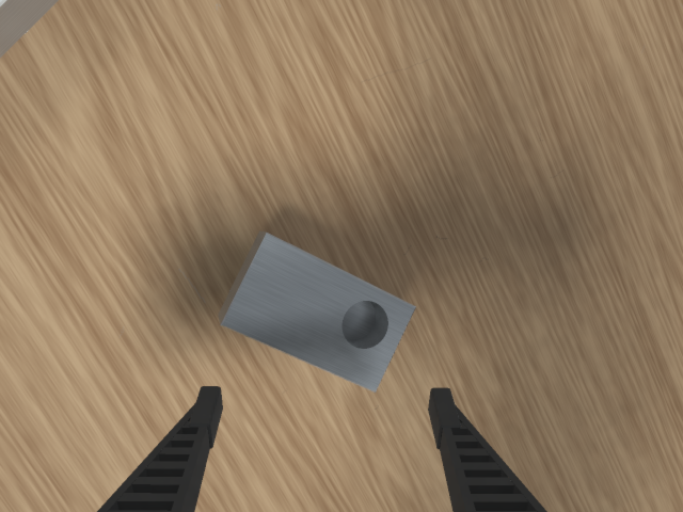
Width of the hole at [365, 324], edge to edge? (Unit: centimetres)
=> ~1.7 centimetres
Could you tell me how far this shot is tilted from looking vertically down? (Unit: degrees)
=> ~16°
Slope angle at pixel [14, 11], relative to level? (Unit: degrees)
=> ~90°
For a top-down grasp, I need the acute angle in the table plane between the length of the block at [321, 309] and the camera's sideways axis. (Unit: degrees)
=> ~27°
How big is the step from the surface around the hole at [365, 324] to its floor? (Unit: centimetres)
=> ~1.4 centimetres
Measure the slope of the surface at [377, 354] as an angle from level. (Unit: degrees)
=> ~0°
